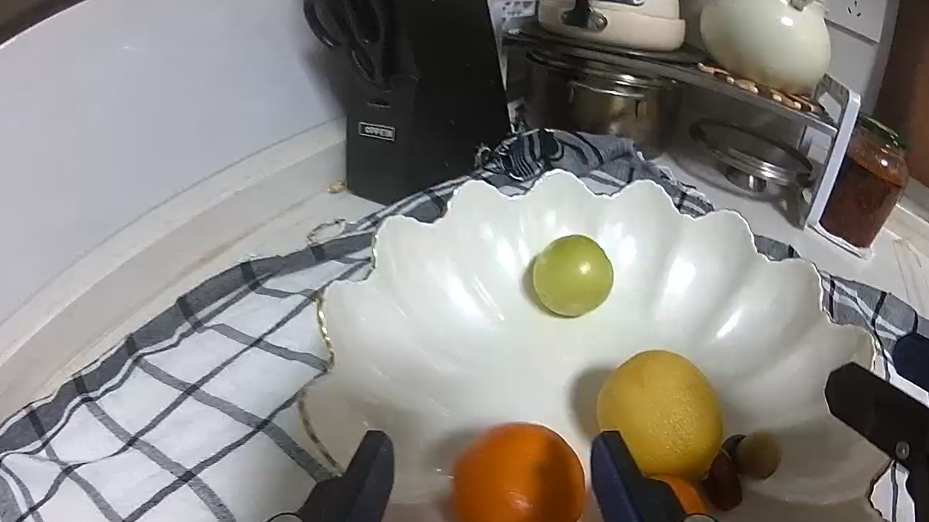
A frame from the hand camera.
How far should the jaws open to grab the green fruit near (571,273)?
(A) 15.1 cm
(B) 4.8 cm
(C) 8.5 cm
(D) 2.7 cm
(B) 4.8 cm
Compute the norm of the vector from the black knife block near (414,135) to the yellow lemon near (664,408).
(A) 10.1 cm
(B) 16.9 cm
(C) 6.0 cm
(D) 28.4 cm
(D) 28.4 cm
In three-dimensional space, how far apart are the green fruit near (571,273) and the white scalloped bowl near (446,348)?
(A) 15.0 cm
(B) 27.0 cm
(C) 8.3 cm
(C) 8.3 cm
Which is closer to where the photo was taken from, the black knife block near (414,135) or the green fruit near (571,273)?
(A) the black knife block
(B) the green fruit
(B) the green fruit
